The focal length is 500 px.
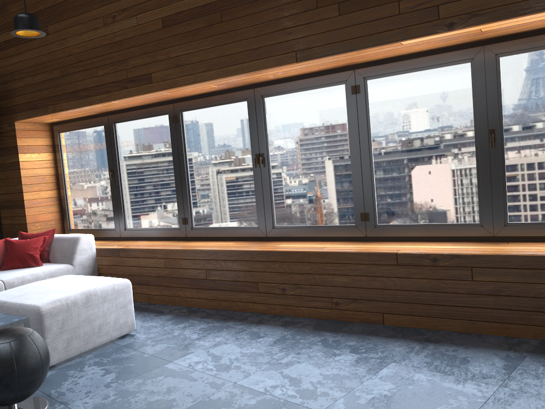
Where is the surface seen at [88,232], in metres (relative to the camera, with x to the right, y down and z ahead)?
(-2.16, 0.33, 5.84)

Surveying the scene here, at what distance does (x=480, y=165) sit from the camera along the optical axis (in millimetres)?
3571

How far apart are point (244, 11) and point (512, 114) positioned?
83.6 inches

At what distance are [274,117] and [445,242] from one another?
5.86 feet

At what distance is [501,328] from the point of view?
10.5 feet

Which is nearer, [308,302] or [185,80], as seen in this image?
[308,302]

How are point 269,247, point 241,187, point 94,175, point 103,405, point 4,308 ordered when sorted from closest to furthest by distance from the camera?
point 103,405 < point 4,308 < point 269,247 < point 241,187 < point 94,175

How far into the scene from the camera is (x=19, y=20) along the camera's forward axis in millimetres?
3143

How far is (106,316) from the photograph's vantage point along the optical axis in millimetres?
3632

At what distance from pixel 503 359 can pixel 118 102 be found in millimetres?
3941

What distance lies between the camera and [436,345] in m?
3.13

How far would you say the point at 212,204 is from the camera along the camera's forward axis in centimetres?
487

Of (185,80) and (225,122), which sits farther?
(225,122)

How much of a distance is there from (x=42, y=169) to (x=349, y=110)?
3.82 meters

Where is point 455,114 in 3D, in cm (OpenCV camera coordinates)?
(133, -66, 364)

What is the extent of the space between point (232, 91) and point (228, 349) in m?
2.37

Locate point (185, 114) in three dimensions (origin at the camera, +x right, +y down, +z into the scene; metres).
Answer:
(-0.86, -0.89, 4.93)

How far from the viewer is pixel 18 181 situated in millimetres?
5672

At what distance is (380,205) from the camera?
4.00 meters

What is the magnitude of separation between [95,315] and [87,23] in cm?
290

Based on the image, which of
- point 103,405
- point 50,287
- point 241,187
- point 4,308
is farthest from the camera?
point 241,187

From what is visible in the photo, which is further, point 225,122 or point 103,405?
point 225,122

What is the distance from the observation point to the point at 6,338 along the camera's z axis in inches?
99.4
